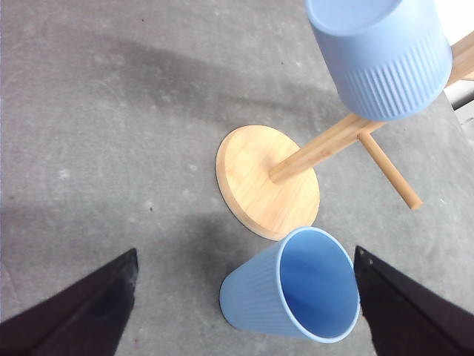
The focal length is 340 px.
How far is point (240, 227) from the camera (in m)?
0.369
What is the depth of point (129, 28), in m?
0.400
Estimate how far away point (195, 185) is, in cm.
36.0
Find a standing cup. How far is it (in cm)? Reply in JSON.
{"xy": [296, 297], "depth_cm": 32.0}
